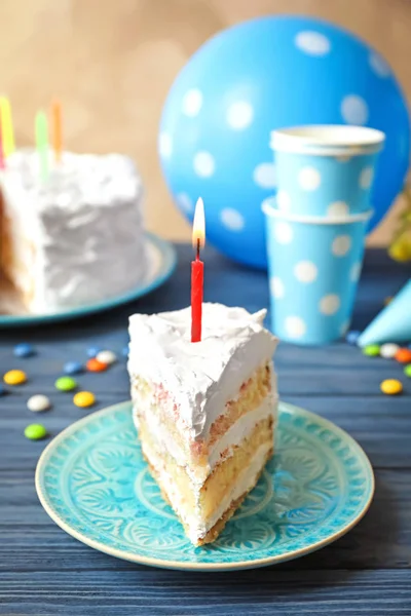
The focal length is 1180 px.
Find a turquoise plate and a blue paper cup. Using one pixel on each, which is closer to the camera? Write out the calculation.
Turquoise plate: pixel (150, 529), depth ≈ 62.3 cm
Blue paper cup: pixel (312, 273), depth ≈ 84.3 cm
Compare the depths: 62.3 < 84.3
Closer to the camera: turquoise plate
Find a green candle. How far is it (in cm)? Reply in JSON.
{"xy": [42, 143], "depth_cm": 93.2}
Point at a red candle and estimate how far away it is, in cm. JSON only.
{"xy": [197, 272], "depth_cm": 62.5}
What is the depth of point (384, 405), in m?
0.76
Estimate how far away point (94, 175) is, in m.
0.94
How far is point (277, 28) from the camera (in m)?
0.90
